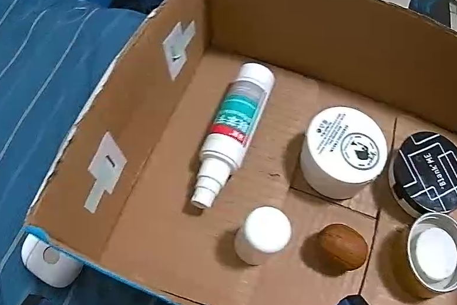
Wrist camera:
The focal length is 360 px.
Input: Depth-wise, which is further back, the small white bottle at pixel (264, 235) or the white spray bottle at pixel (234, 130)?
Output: The white spray bottle is the more distant one.
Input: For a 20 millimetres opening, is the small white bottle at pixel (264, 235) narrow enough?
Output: no
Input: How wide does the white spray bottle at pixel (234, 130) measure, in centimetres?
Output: 3.4 centimetres wide.
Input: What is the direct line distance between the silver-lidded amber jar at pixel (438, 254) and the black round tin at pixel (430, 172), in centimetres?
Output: About 6.8 centimetres.
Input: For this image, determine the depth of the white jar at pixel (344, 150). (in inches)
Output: Depth: 10.2 inches.
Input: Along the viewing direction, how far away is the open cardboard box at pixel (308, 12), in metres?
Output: It's about 0.265 metres away.
